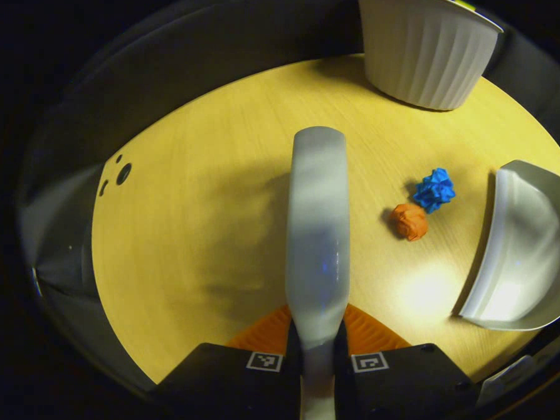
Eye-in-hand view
**What depth would a depth sensor at the camera report for pixel (430,315)? No need to be exact.**
5 inches or so.

**Range to pixel (405,194)? No need to be exact.**
I'd say 6 inches.

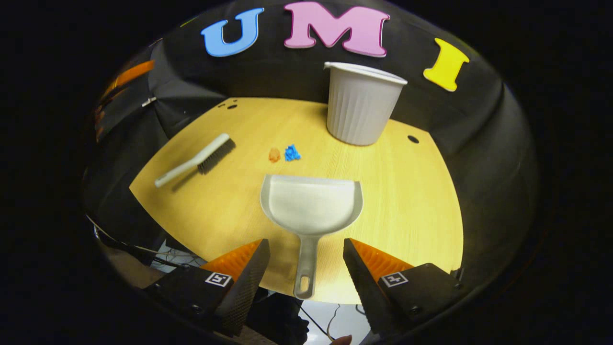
**What depth would a depth sensor at the camera report for pixel (222,212)? No need to be exact.**
12 inches or so.

**Range to pixel (330,185)? No need to be exact.**
I'd say 13 inches.

